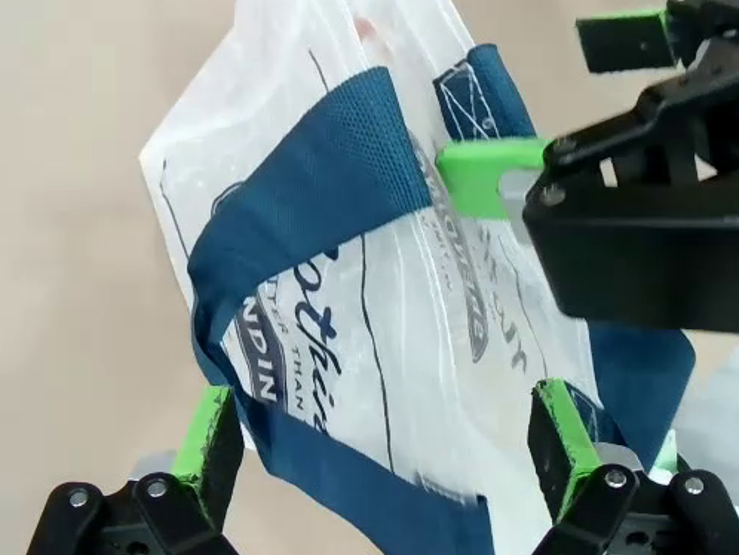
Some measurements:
Measured from the camera, the spot at (95, 301) is 15 in away.
The distance between the lens and the spot at (23, 393) is 14 in.
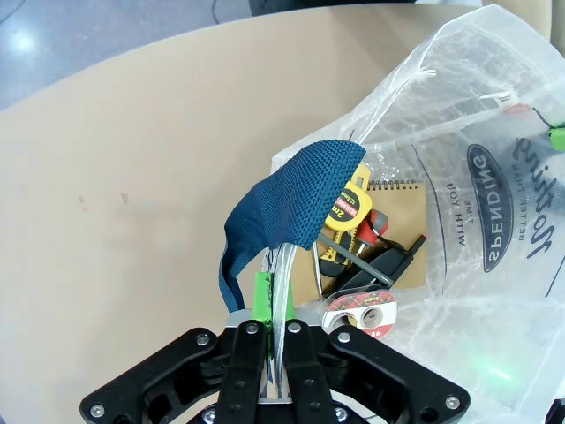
Measured from the camera, the spot at (213, 281) is 15 in away.
The distance between the lens and the spot at (375, 397) is 4 in.
